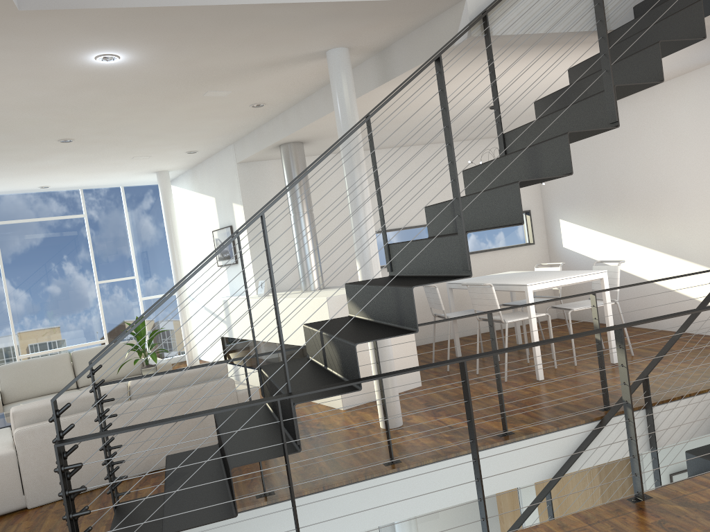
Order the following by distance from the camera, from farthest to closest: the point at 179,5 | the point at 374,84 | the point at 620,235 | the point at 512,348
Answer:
the point at 620,235, the point at 374,84, the point at 179,5, the point at 512,348

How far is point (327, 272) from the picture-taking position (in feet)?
21.4

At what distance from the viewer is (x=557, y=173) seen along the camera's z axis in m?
2.51

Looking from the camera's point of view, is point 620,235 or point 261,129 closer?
point 261,129

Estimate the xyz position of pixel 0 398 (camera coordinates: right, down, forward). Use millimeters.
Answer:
(-3015, 992, 5225)

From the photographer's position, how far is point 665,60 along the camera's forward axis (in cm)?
449

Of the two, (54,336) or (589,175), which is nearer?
(589,175)

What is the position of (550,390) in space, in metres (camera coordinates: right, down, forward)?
(1.36, 0.75, 4.26)

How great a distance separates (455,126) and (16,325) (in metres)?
5.57

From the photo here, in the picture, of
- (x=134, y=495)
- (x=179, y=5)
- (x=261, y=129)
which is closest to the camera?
(x=179, y=5)

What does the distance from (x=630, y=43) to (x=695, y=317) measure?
168cm

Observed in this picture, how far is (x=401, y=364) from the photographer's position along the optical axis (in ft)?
15.8

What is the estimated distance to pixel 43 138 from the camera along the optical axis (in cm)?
495

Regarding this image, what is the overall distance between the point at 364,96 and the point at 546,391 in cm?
240

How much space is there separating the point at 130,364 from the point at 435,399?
11.0ft

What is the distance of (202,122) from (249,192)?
122 cm

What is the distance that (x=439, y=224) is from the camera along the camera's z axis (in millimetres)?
3082

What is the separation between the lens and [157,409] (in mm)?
3757

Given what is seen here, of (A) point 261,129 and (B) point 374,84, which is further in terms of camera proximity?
(A) point 261,129

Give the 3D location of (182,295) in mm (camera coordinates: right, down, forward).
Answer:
(-2062, 159, 7327)

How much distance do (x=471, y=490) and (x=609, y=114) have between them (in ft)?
6.65

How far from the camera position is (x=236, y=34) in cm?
332

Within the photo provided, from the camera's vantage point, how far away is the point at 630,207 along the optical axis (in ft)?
19.3
